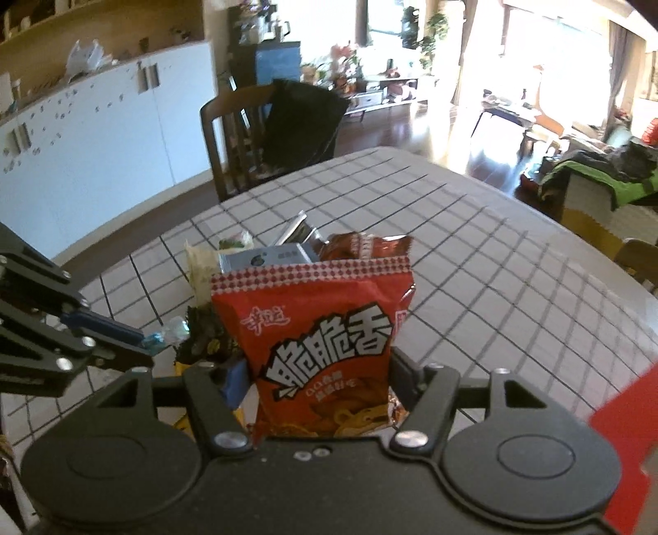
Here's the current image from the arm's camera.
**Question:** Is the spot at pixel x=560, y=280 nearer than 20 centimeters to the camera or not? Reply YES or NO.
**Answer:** NO

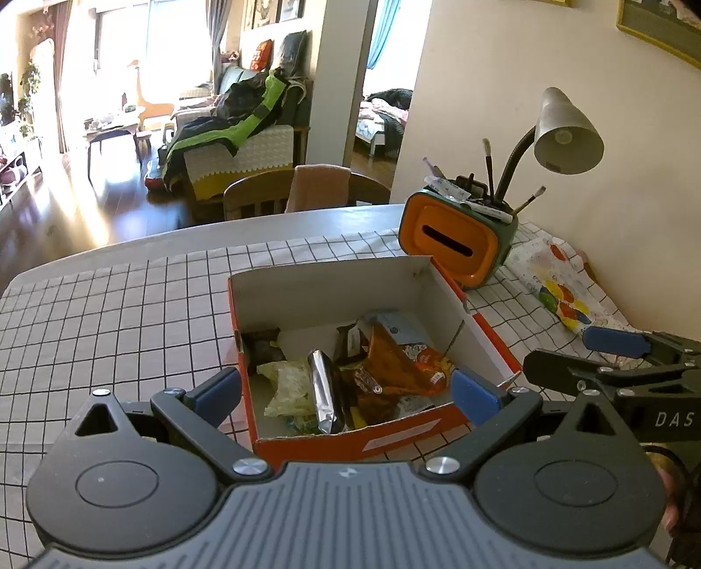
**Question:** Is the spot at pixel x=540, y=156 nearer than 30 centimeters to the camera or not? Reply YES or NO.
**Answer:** NO

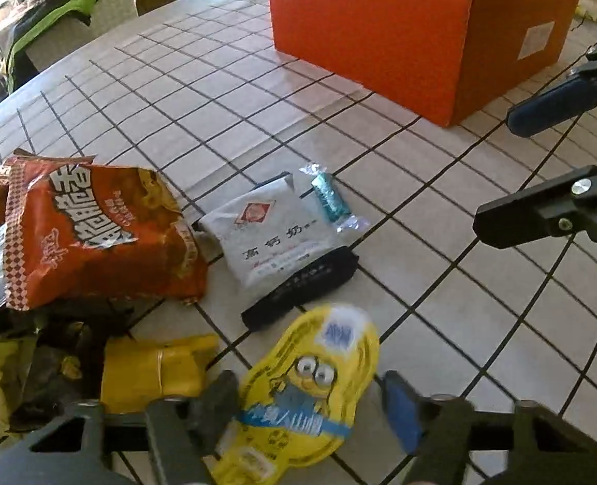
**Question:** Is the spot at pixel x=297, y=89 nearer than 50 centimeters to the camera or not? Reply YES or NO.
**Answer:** YES

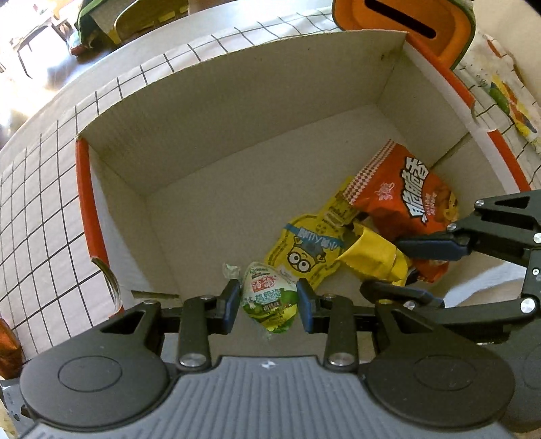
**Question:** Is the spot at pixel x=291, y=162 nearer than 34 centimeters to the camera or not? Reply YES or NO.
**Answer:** YES

